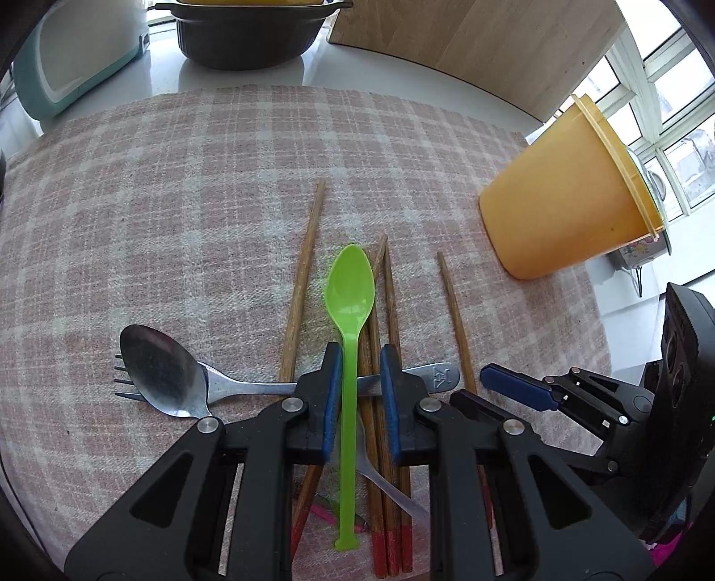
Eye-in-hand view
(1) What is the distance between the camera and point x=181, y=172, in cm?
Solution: 13.9 centimeters
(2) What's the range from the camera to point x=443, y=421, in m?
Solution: 0.070 meters
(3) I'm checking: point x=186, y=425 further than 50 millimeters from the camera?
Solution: yes
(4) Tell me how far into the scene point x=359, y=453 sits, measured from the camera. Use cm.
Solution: 12.3 centimeters
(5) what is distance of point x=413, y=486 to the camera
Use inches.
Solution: 5.2 inches
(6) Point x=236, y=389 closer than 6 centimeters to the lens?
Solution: no
